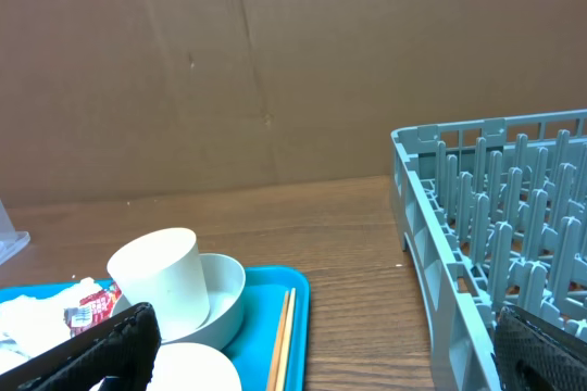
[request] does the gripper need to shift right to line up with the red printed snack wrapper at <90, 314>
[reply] No
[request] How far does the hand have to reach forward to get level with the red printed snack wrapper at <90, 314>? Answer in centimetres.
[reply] 20.1 cm in the pointing direction.
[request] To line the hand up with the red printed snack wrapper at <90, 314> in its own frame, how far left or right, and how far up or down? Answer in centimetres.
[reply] Go 24.2 cm to the left and 19.0 cm down.
